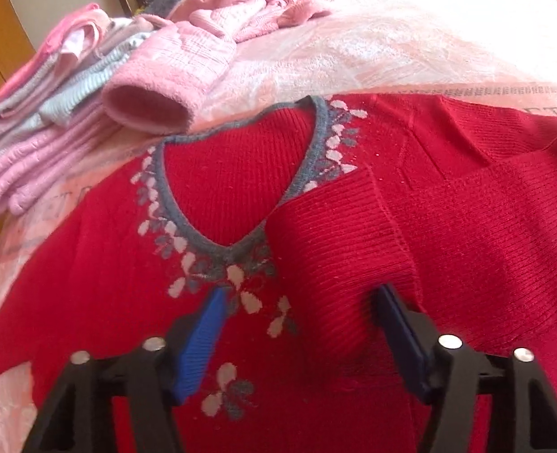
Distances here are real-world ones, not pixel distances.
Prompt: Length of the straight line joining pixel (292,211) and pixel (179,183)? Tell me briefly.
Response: Somewhere around 125 mm.

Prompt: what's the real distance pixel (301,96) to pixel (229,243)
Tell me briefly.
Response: Approximately 165 mm.

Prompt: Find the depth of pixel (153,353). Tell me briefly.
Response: Approximately 70 mm.

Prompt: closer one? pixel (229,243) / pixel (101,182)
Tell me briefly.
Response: Pixel (229,243) is nearer.

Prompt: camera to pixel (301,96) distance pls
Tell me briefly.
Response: Its depth is about 246 mm.

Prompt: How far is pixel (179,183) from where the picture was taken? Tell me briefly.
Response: Close to 219 mm.

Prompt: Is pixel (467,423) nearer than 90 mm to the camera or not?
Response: yes

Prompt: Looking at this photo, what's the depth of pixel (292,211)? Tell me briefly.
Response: Somewhere near 138 mm.

